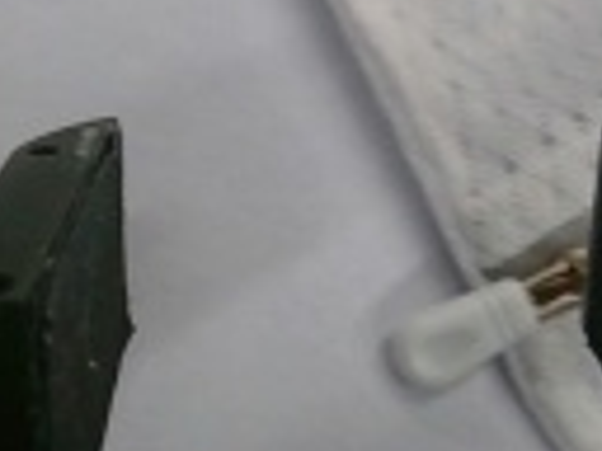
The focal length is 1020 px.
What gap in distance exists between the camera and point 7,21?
0.437 ft

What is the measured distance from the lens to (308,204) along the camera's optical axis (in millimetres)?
146

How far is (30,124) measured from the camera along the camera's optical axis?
0.131m

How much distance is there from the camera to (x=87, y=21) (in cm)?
13.8

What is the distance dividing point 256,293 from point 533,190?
0.051 meters

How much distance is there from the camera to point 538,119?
16.7 cm

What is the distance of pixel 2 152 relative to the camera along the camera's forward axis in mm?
129

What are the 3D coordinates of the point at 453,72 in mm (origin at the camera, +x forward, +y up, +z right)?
(162, 24, 24)

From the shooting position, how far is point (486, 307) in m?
0.153

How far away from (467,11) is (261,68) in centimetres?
3.9

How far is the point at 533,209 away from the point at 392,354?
3.5 centimetres

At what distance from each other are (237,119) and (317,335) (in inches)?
1.27

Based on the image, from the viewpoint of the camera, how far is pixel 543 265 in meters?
0.161

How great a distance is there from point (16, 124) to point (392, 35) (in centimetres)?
6.0

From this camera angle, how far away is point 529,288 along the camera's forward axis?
15.7cm

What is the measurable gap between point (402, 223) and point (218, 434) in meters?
0.042

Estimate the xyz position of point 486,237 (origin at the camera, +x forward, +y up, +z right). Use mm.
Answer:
(157, -2, 28)

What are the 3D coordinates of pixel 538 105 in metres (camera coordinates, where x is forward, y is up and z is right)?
(0.168, 0.020, 0.039)
